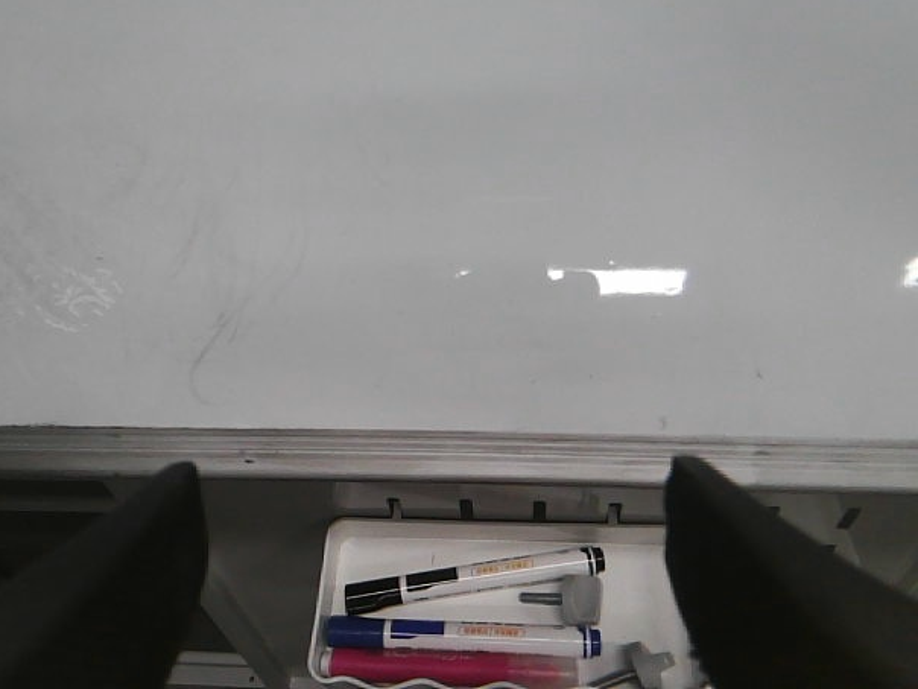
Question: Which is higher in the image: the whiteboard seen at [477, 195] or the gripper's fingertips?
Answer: the whiteboard seen at [477, 195]

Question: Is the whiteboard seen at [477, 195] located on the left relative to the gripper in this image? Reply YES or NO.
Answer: NO

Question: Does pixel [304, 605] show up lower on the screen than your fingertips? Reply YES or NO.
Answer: YES

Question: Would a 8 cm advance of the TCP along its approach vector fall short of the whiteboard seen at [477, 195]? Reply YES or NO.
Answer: YES

